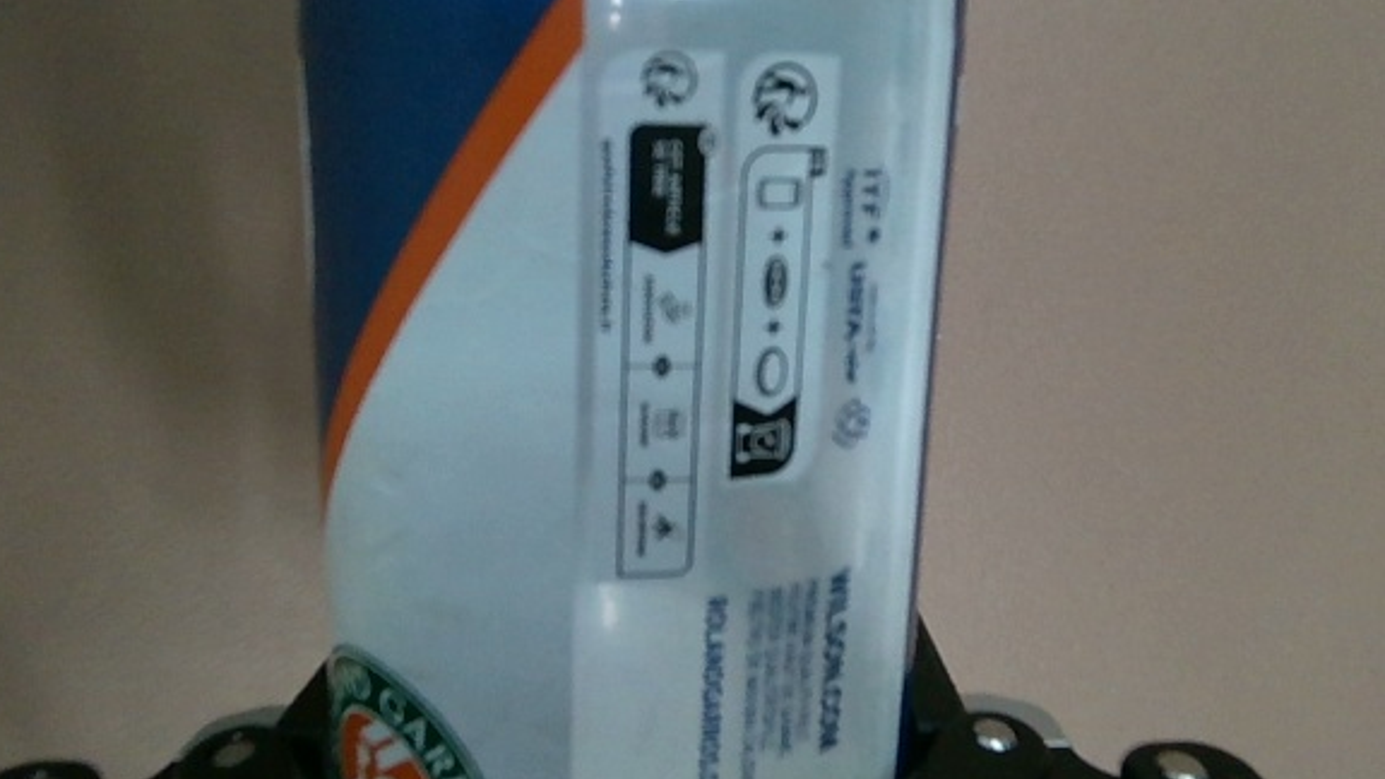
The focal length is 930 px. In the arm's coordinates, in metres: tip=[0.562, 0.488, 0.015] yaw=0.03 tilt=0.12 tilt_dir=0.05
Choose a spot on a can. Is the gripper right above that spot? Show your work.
Can: at (631, 10)
Spot straight below the gripper: (636, 592)
Offset right in the picture ≈ -0.003 m
Offset up in the picture ≈ 0.094 m
Picture right, in the arm's axes = (cos(yaw), sin(yaw)) = (cos(0.03), sin(0.03)) = (1.000, 0.030)
Picture up, in the arm's axes = (-sin(yaw), cos(yaw)) = (-0.030, 1.000)
Move = offset right × picture right + offset up × picture up = -0.003 × (1.000, 0.030) + 0.094 × (-0.030, 1.000) = (-0.006, 0.094) m
Target = tip + move = (0.562, 0.488) + (-0.006, 0.094) = (0.556, 0.582) m
Distance to move = √((-0.006)² + 0.094²) = 0.094 m
Lined up (within 0.02 m)? 0.094 ≥ 0.02, so no
